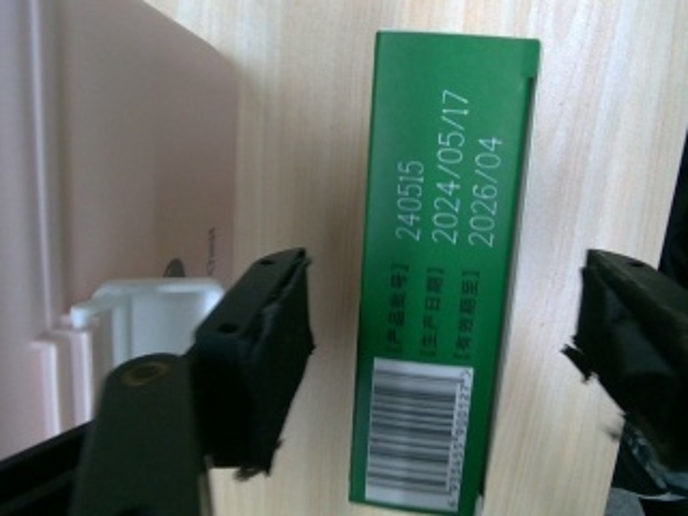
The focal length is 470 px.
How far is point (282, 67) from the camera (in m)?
0.211
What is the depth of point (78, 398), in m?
0.110
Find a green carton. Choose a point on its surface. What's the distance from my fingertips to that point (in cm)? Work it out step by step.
Where the fingertips would meet: pixel (443, 289), depth ≈ 11.4 cm
Green carton: pixel (452, 80), depth ≈ 8.5 cm
Forward = object depth - fingertip depth = 8.5 - 11.4 = -2.9 cm
Right of the fingertips ≈ -0.1 cm
Down from the fingertips ≈ -4.0 cm
Straight-line distance = sqrt(forward^2 + right^2 + down^2) = sqrt((-2.9)^2 + (-0.1)^2 + (-4.0)^2) = 4.9 cm
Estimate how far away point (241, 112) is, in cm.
21.5
